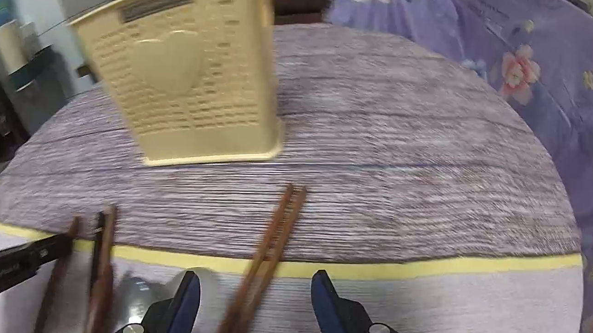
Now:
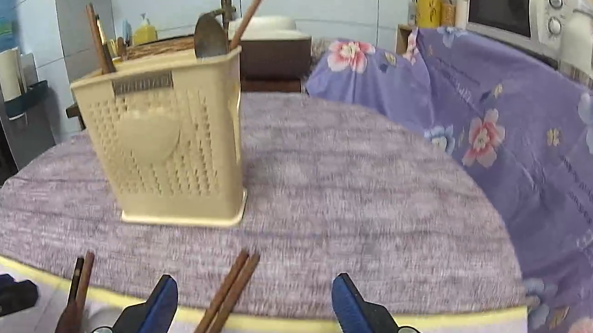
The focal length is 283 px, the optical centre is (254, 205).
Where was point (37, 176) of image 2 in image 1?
[50, 137]
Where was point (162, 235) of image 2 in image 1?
[192, 175]
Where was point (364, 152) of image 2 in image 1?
[404, 78]
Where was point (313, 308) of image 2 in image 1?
[376, 248]
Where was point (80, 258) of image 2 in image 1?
[101, 214]
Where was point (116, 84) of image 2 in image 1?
[124, 10]
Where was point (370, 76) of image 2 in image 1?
[396, 6]
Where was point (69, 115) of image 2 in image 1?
[80, 74]
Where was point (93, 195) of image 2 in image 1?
[110, 145]
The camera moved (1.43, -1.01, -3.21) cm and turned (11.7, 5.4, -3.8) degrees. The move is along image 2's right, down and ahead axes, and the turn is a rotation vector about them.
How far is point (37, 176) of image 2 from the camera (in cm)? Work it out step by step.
Match in image 1: (50, 137)
Lens distortion: too large to triangulate
Estimated depth ≈ 38.4 cm
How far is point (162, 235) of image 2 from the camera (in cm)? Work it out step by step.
Match in image 1: (192, 175)
Lens distortion: small
Without the rotation = (192, 175) rotated by (-11.7, -5.4, 3.8) degrees = (164, 228)
Parallax in y = 228 − 235 = -7 px, too small to triangulate
Estimated depth ≈ 26.2 cm
